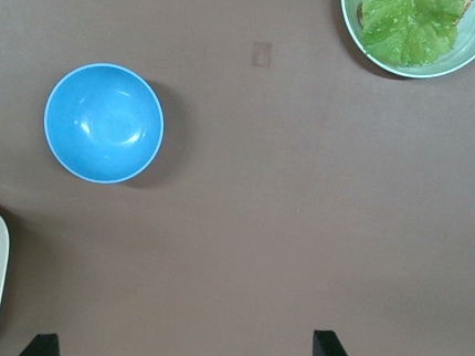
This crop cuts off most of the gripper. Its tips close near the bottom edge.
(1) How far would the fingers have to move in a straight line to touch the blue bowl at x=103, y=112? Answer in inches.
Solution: approximately 16.3 inches
